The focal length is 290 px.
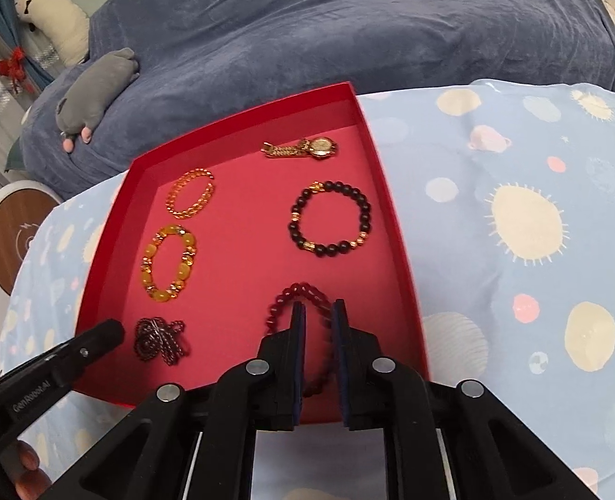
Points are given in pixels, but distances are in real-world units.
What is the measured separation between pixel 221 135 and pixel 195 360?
0.20 m

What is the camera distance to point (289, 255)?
7.85 inches

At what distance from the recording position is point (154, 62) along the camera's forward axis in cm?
89.4

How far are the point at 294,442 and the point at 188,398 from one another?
9.7 centimetres

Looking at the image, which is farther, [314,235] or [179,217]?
[179,217]

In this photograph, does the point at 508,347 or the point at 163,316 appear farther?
the point at 163,316

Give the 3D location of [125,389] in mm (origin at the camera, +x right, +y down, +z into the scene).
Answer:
(-150, 115, 183)

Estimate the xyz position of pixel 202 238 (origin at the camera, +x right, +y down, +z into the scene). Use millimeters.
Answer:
(-89, -9, 235)

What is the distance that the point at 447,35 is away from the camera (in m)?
0.47

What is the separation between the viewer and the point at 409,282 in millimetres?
118

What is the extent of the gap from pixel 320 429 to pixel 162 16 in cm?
140.5

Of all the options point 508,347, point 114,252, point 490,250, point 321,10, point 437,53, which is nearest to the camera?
point 508,347

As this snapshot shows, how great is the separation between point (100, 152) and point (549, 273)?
1.11m

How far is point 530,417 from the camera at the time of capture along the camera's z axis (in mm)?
100

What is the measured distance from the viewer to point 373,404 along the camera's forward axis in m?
0.07

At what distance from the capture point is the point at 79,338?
0.12 metres

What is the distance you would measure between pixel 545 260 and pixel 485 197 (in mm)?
63

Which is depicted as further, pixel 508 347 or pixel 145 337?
pixel 145 337

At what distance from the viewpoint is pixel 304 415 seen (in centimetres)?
14.1

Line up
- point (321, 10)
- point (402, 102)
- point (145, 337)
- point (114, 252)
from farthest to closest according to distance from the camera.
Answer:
1. point (321, 10)
2. point (402, 102)
3. point (114, 252)
4. point (145, 337)

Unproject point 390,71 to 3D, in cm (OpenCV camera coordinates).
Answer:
(19.3, -41.6, 56.2)

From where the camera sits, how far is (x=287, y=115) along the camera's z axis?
0.24m

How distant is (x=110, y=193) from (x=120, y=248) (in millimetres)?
189
